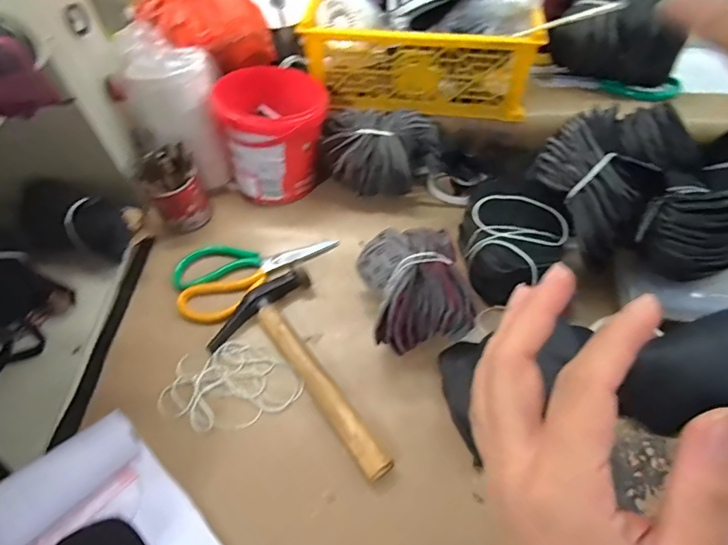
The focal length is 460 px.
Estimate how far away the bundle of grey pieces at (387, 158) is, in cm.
58.7
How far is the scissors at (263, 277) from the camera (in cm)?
55.8
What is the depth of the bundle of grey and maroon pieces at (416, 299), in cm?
47.6
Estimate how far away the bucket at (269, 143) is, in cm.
59.9
